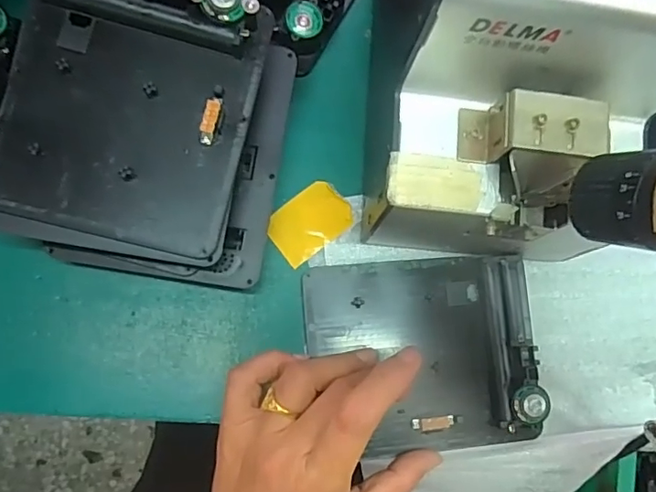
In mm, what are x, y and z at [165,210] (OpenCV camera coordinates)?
(-77, -16, 255)

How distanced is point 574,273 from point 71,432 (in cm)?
93.0

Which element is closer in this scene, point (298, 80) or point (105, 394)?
point (105, 394)

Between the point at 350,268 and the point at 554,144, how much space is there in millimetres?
128

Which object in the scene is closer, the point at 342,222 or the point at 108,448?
the point at 342,222

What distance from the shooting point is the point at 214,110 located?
261 millimetres

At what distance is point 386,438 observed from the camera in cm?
28.6

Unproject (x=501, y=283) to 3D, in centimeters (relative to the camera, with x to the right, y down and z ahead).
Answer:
(10.1, 2.3, 30.0)

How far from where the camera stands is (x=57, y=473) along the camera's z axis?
0.913m

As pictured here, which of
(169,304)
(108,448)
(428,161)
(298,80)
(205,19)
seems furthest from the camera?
(108,448)

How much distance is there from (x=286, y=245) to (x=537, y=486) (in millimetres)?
205

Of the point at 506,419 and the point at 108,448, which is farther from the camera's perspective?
the point at 108,448

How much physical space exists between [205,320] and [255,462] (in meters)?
0.084

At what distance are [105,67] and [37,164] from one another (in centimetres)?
5.7

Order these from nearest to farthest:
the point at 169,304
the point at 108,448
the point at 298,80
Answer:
1. the point at 169,304
2. the point at 298,80
3. the point at 108,448

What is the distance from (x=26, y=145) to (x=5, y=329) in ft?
0.338

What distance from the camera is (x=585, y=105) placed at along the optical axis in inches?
8.91

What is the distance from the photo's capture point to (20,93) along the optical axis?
0.258 metres

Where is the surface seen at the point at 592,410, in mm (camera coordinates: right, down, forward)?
(162, 101, 304)

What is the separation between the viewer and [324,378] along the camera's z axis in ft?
0.852

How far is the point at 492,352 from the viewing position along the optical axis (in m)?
0.294

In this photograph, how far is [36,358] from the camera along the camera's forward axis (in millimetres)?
284

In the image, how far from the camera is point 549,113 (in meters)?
0.225
